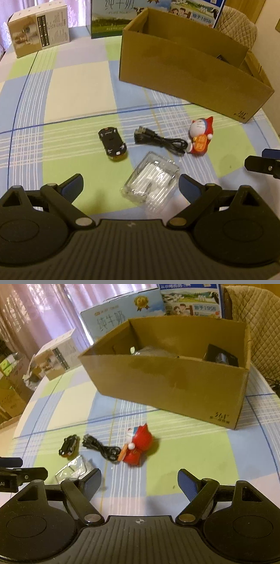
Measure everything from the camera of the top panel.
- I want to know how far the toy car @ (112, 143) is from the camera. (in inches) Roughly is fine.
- about 10in
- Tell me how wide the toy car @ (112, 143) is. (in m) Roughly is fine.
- about 0.03m
